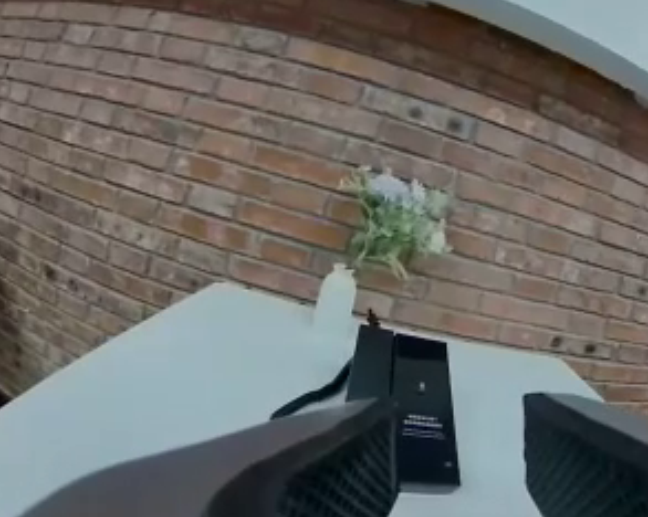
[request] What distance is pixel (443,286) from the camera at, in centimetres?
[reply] 68.1 centimetres
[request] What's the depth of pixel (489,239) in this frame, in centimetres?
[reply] 64.5 centimetres
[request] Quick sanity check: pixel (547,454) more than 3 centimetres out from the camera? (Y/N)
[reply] Y
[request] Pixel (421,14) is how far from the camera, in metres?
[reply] 0.592 metres
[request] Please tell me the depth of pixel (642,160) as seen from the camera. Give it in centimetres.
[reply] 53.0 centimetres
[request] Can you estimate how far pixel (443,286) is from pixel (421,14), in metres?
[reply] 0.596 metres
